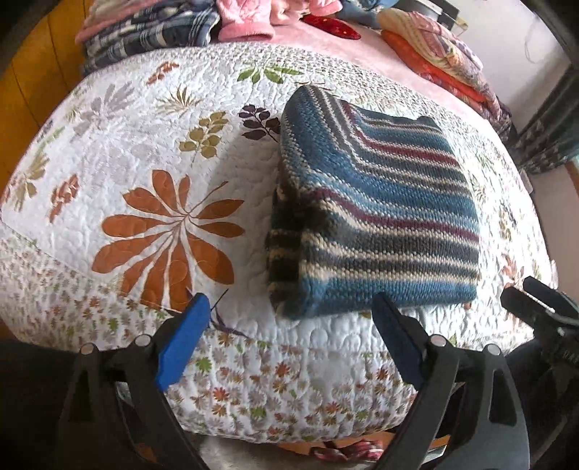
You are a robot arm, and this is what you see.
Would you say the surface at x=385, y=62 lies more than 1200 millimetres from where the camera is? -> no
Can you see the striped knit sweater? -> yes
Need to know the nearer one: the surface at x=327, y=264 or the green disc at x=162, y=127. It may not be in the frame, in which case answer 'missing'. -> missing
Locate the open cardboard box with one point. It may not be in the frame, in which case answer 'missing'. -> missing
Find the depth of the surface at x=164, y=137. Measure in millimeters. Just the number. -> 245
